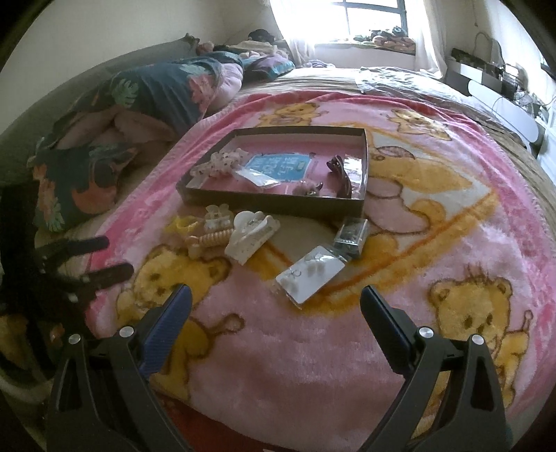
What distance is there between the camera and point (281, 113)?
23.06 inches

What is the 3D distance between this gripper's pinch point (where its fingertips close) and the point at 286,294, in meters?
0.082

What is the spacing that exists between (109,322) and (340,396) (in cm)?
31.5

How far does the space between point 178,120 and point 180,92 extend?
0.303ft

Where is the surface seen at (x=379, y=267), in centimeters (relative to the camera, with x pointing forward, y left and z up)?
(21.0, -11.3, -4.2)

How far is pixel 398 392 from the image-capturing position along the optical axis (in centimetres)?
12.1

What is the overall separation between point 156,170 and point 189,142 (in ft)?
0.430

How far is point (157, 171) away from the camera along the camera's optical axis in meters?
0.480

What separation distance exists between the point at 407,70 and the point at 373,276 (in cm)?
185.2

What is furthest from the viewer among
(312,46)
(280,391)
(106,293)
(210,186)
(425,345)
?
(312,46)

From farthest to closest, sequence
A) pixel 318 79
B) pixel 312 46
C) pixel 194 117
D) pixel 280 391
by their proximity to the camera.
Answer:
pixel 312 46, pixel 318 79, pixel 194 117, pixel 280 391

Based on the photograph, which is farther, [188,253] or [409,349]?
[188,253]

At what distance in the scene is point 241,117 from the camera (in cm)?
62.2

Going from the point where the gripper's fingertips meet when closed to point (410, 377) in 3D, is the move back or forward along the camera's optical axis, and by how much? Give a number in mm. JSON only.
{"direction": "back", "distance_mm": 83}

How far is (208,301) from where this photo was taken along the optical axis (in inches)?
8.40

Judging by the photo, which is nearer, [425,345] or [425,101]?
[425,345]

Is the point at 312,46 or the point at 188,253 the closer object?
the point at 188,253

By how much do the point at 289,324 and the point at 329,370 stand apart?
0.191ft

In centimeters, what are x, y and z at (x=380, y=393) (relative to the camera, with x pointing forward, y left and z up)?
(12.5, -9.0, -14.2)

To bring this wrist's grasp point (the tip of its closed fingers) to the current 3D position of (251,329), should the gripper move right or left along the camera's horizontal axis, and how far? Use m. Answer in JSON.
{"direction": "left", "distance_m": 0.025}

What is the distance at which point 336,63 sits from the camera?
2017 millimetres

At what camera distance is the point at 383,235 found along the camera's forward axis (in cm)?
24.1

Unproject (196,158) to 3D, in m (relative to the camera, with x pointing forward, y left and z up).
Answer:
(0.487, 0.199, 0.176)

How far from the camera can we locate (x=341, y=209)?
0.251 meters

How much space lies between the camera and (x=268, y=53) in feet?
5.446

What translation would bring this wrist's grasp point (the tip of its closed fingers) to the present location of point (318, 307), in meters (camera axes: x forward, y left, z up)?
(0.063, -0.040, -0.039)

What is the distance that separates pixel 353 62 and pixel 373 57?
288 millimetres
